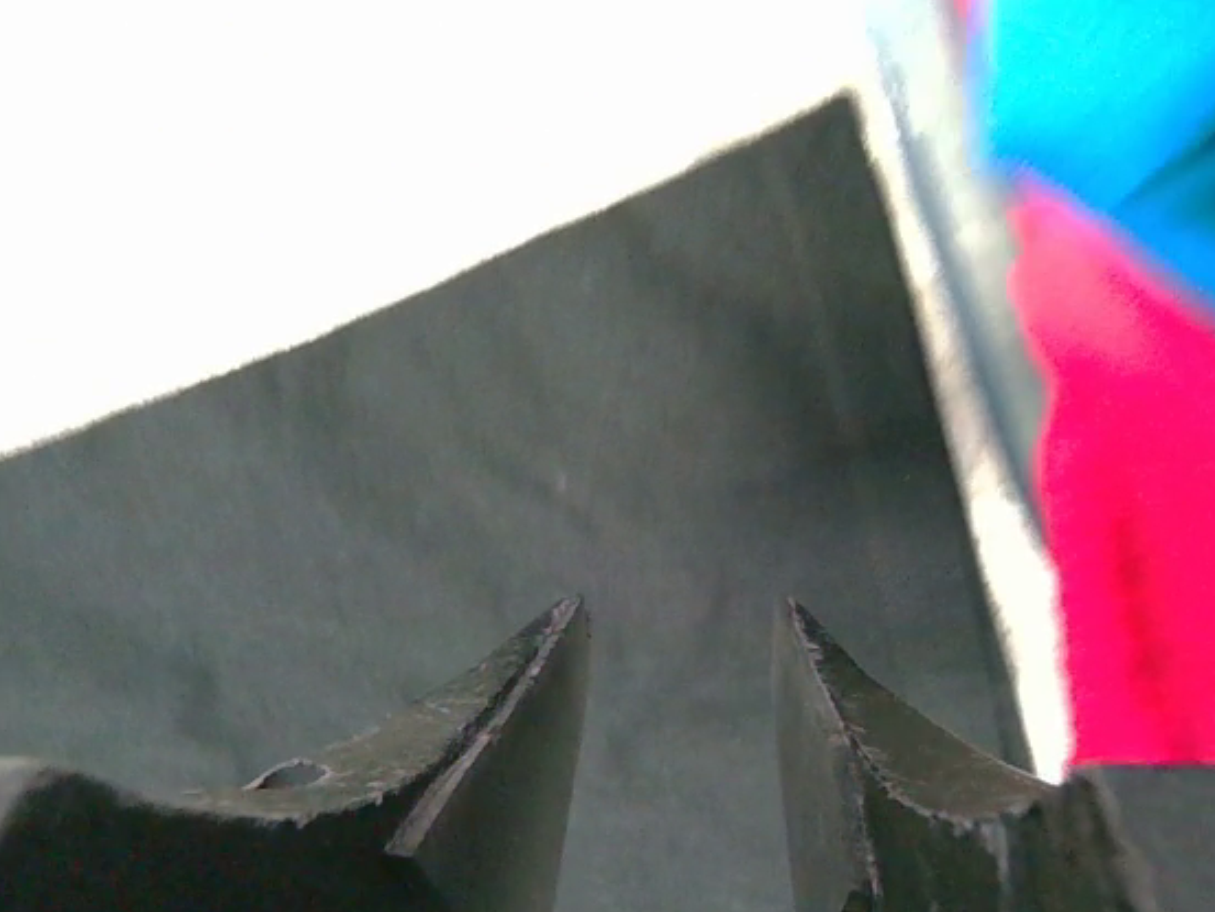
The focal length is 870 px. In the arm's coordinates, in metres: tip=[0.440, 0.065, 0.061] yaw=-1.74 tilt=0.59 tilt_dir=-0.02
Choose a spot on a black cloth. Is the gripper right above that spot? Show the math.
Black cloth: pixel (662, 414)
Spot straight below the gripper: (708, 535)
Offset right in the picture ≈ -0.010 m
Offset up in the picture ≈ 0.027 m
Picture right, in the arm's axes = (cos(yaw), sin(yaw)) = (cos(-1.74), sin(-1.74)) = (-0.168, -0.986)
Picture up, in the arm's axes = (-sin(yaw), cos(yaw)) = (0.986, -0.168)
Move = offset right × picture right + offset up × picture up = -0.010 × (-0.168, -0.986) + 0.027 × (0.986, -0.168) = (0.028, 0.005) m
Target = tip + move = (0.440, 0.065) + (0.028, 0.005) = (0.468, 0.070) m
Distance to move = √(0.028² + 0.005²) = 0.028 m
Lined up (within 0.02 m)? 0.028 ≥ 0.02, so no
